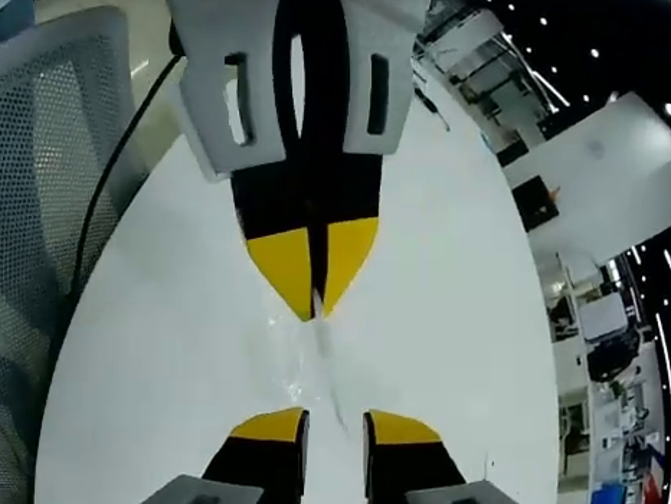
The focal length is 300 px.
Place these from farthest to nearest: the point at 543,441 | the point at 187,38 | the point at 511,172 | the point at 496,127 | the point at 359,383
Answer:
the point at 496,127, the point at 511,172, the point at 543,441, the point at 359,383, the point at 187,38

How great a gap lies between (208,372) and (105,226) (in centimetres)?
15.4

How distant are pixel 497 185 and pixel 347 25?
4.133 feet

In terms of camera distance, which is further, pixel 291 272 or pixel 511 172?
pixel 511 172

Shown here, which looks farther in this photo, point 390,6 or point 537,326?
point 537,326

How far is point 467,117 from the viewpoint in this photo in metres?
1.43

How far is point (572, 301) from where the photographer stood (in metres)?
1.70

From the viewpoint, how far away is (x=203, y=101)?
3.02 inches

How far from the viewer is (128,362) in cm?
17.4

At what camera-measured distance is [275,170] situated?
0.10 m

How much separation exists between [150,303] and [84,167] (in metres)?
0.12

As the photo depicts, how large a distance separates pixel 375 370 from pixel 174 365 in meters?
0.21

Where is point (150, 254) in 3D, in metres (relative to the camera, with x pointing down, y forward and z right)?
(0.001, 0.218, -0.153)

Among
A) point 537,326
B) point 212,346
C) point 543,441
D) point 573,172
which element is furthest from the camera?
point 573,172

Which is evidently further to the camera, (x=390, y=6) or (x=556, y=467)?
(x=556, y=467)

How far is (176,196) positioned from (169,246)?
0.05 meters

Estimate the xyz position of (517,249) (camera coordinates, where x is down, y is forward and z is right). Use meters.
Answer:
(-0.012, 0.923, 0.633)

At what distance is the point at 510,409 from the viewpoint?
0.48m

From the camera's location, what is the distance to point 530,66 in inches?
138.32

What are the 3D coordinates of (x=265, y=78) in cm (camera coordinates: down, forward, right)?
(-5.3, 8.0, -2.1)

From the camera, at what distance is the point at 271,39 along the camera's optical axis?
0.239ft

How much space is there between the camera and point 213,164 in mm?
87

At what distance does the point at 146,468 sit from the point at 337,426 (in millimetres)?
180
